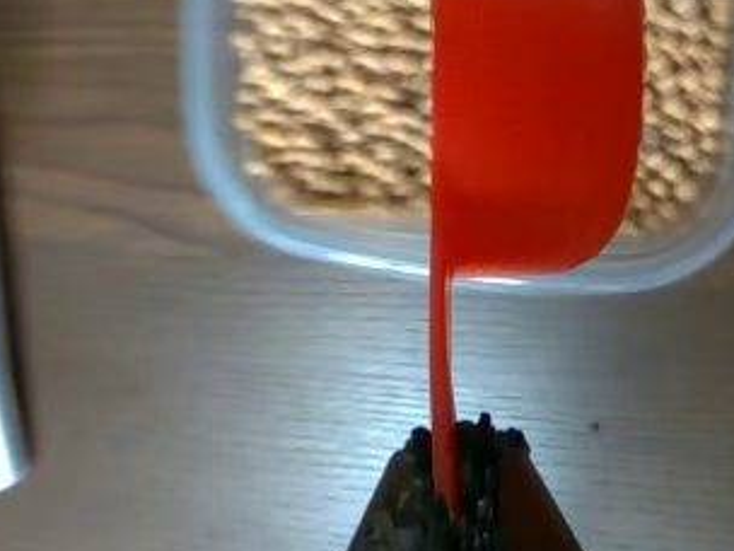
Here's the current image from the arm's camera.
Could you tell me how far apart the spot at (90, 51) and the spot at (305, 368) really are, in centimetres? 15
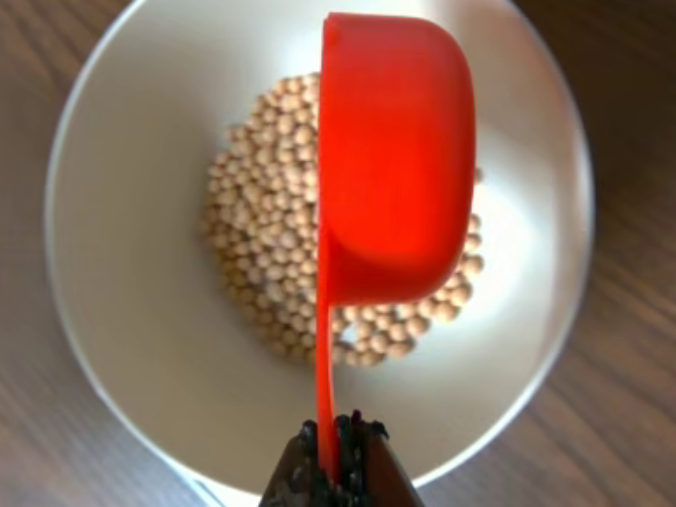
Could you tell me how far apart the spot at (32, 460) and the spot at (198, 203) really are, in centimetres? 21
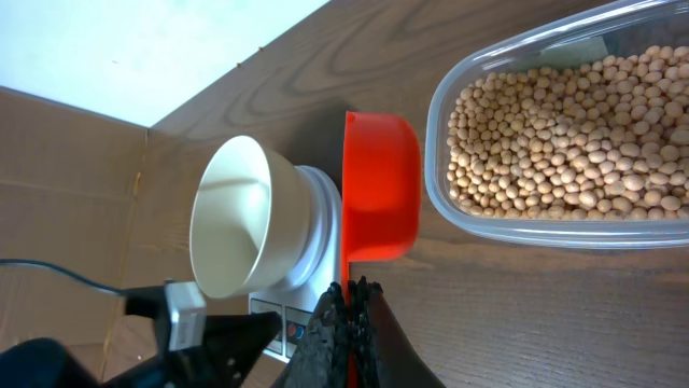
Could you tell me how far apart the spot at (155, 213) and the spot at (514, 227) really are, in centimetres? 85
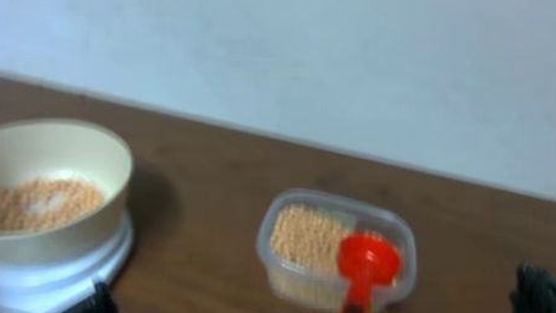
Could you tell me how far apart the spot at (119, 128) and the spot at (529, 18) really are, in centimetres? 60
